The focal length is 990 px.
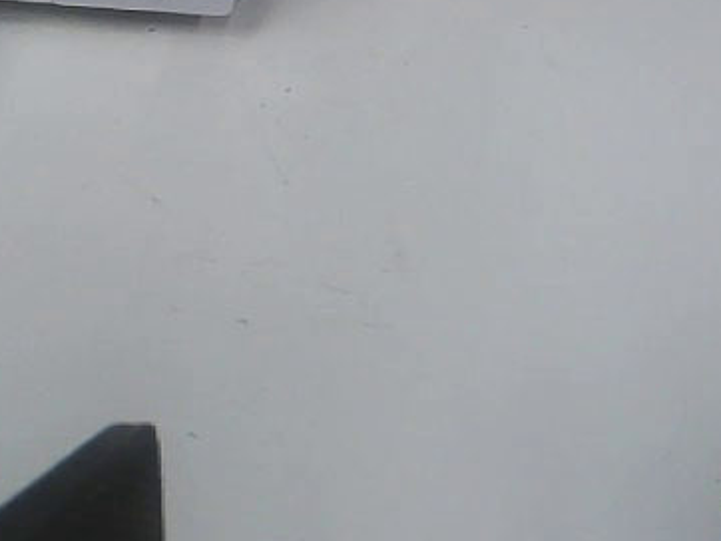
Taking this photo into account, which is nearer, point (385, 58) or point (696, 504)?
point (696, 504)

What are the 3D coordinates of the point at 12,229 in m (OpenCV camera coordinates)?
(-0.154, -0.019, 0.463)

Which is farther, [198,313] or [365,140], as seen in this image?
[365,140]

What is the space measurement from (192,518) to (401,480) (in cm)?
7.8

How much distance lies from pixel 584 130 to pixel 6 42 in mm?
306

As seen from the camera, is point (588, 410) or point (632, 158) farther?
point (632, 158)

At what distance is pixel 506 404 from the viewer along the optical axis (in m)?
0.40

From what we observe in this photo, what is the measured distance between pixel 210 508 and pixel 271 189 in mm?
159

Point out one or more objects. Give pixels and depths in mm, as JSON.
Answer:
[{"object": "bare white table", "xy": [467, 195], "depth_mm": 471}]

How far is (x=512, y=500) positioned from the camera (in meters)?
0.38

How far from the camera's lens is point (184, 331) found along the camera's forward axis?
1.400 ft

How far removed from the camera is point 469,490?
37.9 cm

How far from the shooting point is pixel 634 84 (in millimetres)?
518

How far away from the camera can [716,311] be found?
1.399ft

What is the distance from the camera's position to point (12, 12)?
55.7 centimetres

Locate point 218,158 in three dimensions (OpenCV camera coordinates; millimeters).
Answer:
(-68, -55, 488)

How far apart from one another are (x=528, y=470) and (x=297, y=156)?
0.20 metres

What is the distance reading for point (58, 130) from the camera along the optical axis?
503 millimetres
